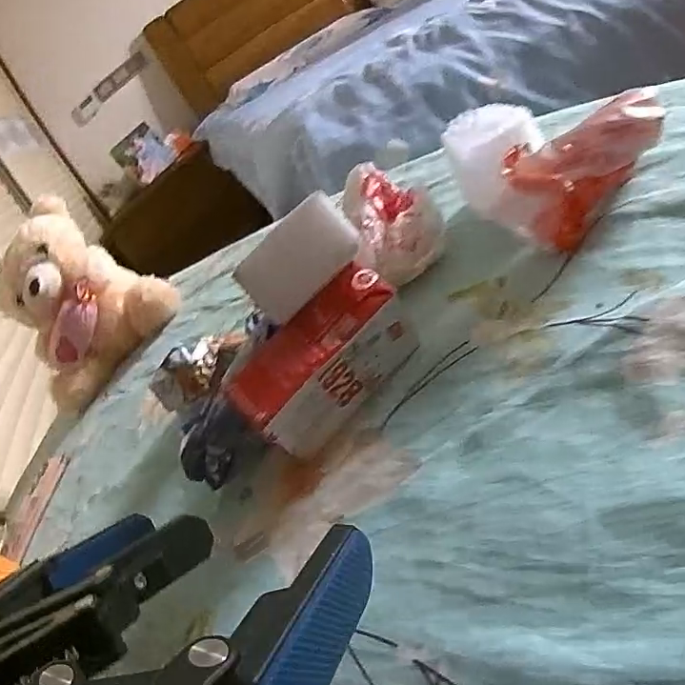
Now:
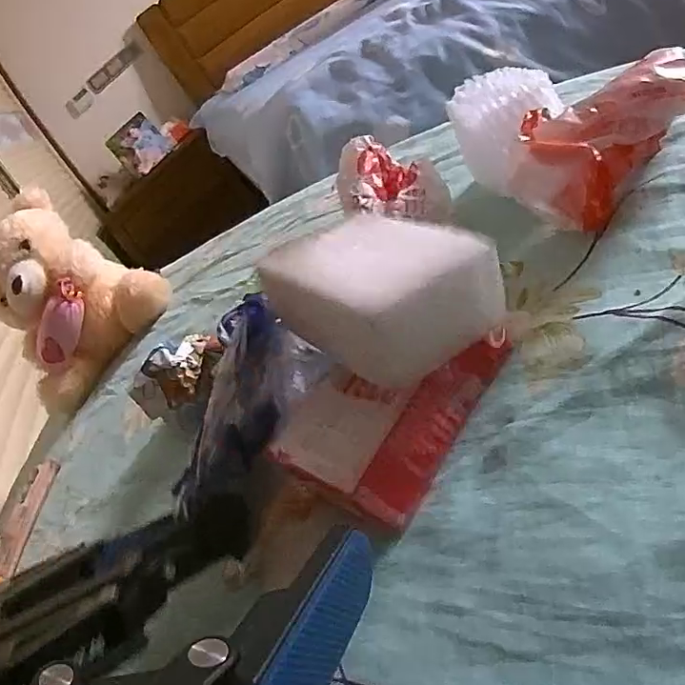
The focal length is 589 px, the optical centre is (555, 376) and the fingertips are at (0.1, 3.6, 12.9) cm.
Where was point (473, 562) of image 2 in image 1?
[453, 526]
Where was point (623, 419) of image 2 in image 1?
[581, 409]
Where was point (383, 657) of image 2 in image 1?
[375, 607]
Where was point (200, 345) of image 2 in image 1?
[215, 346]
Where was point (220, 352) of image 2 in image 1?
[233, 353]
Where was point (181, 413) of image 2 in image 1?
[195, 407]
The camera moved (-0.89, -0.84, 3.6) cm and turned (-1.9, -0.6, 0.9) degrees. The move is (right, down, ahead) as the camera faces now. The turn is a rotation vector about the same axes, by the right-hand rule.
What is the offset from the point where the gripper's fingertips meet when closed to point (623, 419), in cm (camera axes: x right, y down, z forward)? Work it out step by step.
Match in image 1: (581, 409)
Lens distortion: small
Without the rotation = (581, 409) rotated by (1.9, 0.6, -0.9) degrees = (588, 389)
Parallax in x = 588 − 623 = -35 px
Pixels from centre = 588 − 555 = 33 px
Depth = (focal length × move right − pixels from centre × move ahead) / parallax = (589 × (-0.89) − 33 × 3.6) / (-35) = (-524.21 − 118.8) / (-35) = -643.01 / (-35) = 18.4 cm
Right of the camera = (x − centre x) × depth / focal length = (623 − 555) × 18.4 / 589 = 2.1 cm
Down from the camera = (y − centre y) × depth / focal length = (419 − 376) × 18.4 / 589 = 1.3 cm
Offset = (right, down, depth) − fingertips = (2.1, 1.3, 18.4) − (0.1, 3.6, 12.9) = (2.0, -2.3, 5.5) cm
Would the fingertips close on that exact spot? no
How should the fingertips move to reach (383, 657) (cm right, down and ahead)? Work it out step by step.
Match in image 1: (375, 607)
Lens distortion: too large to triangulate
Depth ≈ 15.4 cm
Right of the camera ≈ -5.1 cm
Down from the camera ≈ 8.3 cm
Offset = (right, down, depth) − fingertips = (-5.1, 8.3, 15.4) − (0.1, 3.6, 12.9) = (-5.2, 4.7, 2.5) cm
Would the fingertips close on that exact spot? no
